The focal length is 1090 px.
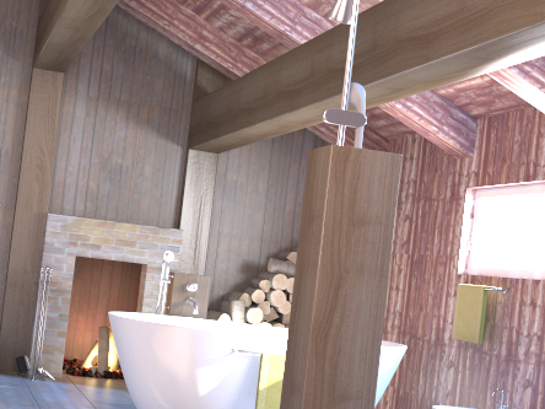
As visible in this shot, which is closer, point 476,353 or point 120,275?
point 476,353

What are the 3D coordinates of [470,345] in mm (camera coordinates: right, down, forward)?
(1267, 909, 7120)

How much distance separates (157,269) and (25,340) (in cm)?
122

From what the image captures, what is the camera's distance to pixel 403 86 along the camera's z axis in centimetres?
527

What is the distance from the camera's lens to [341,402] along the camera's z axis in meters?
3.72

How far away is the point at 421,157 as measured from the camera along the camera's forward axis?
8.26 m

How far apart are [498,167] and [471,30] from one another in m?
2.83

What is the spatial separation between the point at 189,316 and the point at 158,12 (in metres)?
2.43

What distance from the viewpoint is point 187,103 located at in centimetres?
919

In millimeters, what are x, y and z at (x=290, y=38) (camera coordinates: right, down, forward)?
(112, -1081, 7160)

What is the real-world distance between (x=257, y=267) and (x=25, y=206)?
205 cm

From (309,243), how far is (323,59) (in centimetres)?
240

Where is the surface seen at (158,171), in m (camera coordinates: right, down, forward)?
(-0.95, -0.28, 9.10)

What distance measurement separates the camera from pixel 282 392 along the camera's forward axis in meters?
3.91

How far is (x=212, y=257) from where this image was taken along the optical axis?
922cm

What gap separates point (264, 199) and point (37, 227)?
6.44ft

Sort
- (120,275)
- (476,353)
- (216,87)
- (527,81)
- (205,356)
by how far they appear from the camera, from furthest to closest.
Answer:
(120,275), (216,87), (476,353), (205,356), (527,81)

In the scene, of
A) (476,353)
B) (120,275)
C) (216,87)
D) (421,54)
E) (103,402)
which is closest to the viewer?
(421,54)

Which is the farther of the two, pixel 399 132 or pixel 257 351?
pixel 399 132

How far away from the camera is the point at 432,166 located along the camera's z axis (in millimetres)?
8046

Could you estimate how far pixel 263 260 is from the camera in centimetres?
935

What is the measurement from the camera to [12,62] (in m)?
8.77

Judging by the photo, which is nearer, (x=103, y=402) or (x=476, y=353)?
(x=476, y=353)
